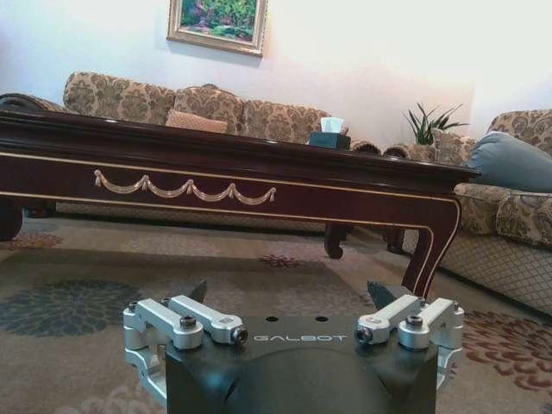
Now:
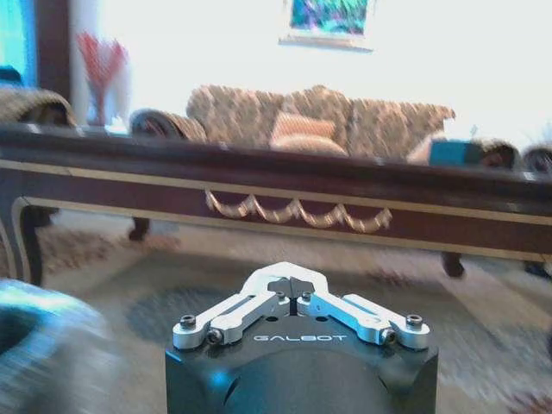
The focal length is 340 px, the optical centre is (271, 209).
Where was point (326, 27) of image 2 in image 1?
[216, 29]
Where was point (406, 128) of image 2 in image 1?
[292, 129]
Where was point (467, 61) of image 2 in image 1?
[340, 75]
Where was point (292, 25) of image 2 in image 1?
[182, 23]
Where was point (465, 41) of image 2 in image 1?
[338, 57]
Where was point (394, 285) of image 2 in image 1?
[283, 266]
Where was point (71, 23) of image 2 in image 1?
out of view
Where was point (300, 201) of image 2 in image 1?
[193, 179]
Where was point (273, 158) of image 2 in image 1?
[167, 134]
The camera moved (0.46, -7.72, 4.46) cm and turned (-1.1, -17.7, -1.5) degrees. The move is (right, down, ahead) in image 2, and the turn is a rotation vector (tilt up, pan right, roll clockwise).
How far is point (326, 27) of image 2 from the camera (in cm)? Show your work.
Same point in image 1: (216, 29)
Lens distortion: small
Without the rotation = (216, 29) rotated by (1.1, 17.7, 1.5) degrees = (327, 20)
Disparity in y = 20 - 27 = -7 px, too small to triangulate
Estimated depth ≈ 274.4 cm
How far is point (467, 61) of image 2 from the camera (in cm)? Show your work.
Same point in image 1: (340, 75)
Lens distortion: small
Without the rotation = (340, 75) rotated by (1.1, 17.7, 1.5) degrees = (466, 54)
Disparity in y = 54 - 61 = -7 px, too small to triangulate
Estimated depth ≈ 269.3 cm
